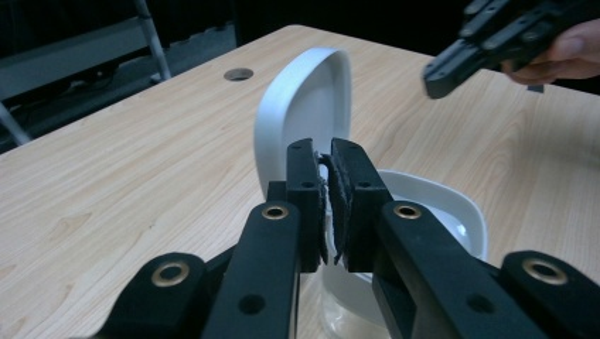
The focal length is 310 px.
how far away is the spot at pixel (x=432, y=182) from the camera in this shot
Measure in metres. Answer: Maybe 0.184 metres.
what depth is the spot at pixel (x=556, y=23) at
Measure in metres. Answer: Depth: 0.201 metres.
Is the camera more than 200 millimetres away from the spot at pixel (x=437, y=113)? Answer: Yes.
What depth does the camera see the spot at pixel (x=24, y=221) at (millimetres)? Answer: Roughly 295 millimetres from the viewpoint.
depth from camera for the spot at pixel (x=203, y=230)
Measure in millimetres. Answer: That's 283 millimetres.
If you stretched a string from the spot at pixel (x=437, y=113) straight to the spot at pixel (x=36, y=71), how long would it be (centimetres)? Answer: About 166.7 centimetres.
